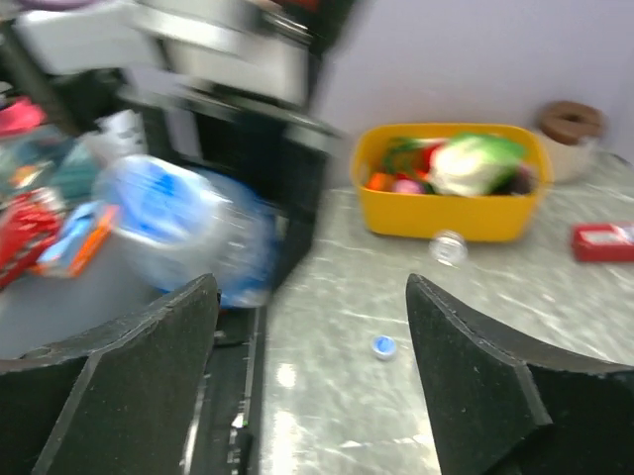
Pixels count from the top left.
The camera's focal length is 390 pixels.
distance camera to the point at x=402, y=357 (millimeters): 551
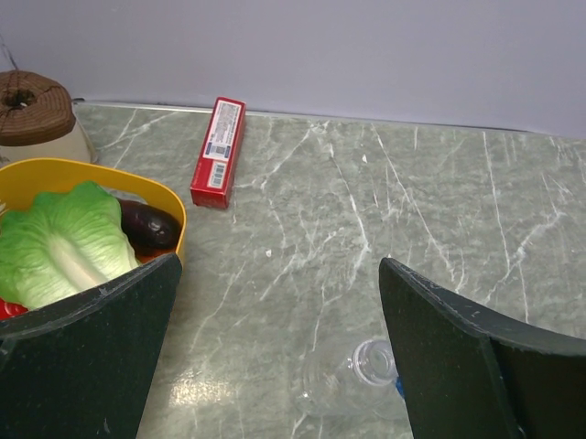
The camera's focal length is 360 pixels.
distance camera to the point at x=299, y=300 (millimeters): 470
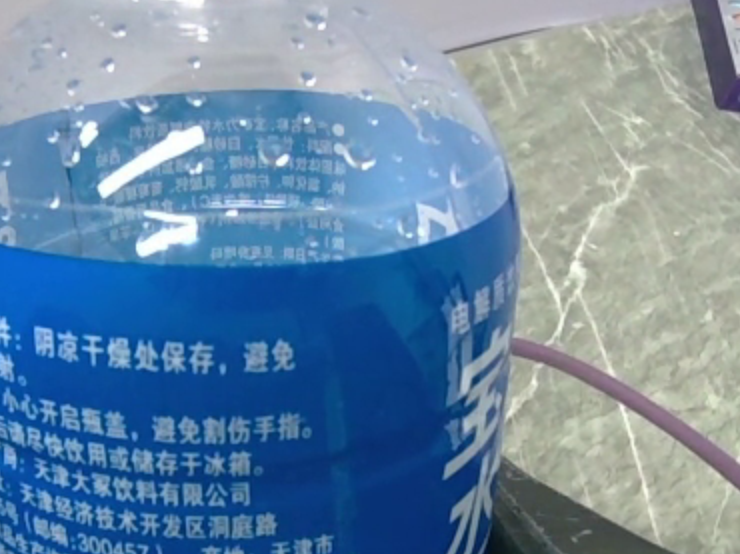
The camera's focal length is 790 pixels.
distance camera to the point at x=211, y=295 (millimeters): 61
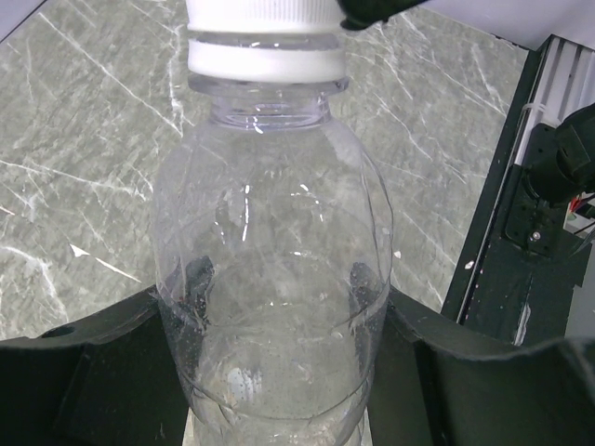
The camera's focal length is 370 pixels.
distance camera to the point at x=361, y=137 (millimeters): 509
